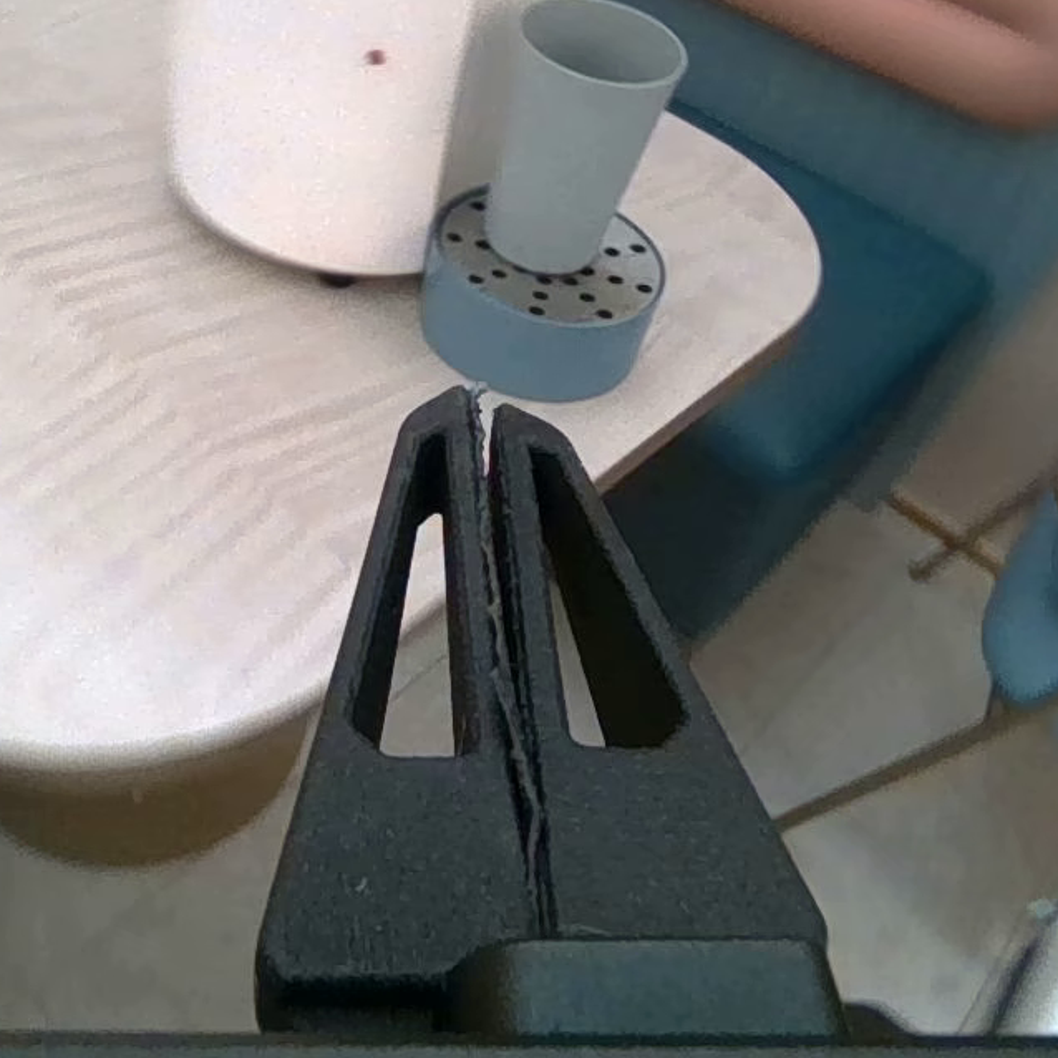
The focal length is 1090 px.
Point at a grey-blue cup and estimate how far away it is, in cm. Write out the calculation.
Location: (597, 60)
Edges: (500, 255), (621, 5)
Apparent size = √((621 − 500)² + (255 − 5)²) = 278 px
Real size ≈ 12.9 cm
Depth = focal length × real size / apparent size = 1090 × 12.9 / 278 = 50.6 cm
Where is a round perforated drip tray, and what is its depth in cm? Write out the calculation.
Location: (531, 330)
Edges: (425, 278), (649, 322)
Apparent size = √((649 − 425)² + (322 − 278)²) = 228 px
Real size ≈ 11.7 cm
Depth = focal length × real size / apparent size = 1090 × 11.7 / 228 = 55.9 cm
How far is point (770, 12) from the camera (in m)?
1.298
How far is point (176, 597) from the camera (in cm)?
45.6
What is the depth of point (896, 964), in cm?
117.1
